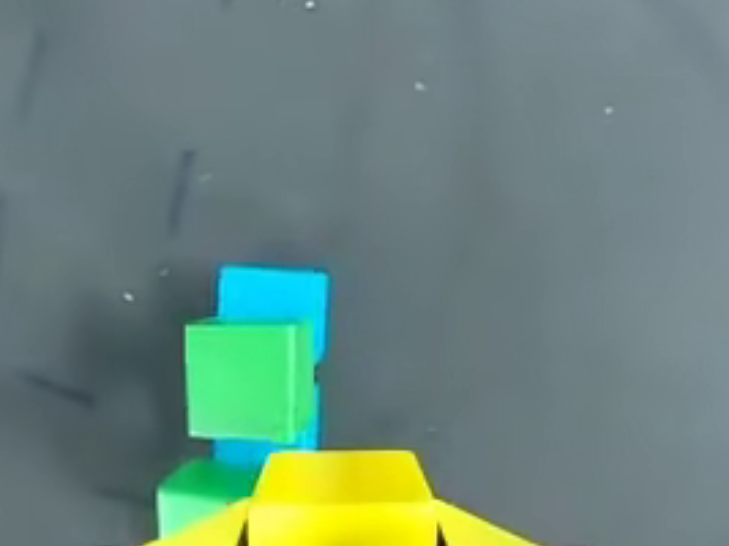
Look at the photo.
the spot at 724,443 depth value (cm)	19.4
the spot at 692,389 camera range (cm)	19.5
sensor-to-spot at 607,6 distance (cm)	19.6
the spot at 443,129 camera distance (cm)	19.9
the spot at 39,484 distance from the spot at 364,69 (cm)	21.7
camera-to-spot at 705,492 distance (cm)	19.5
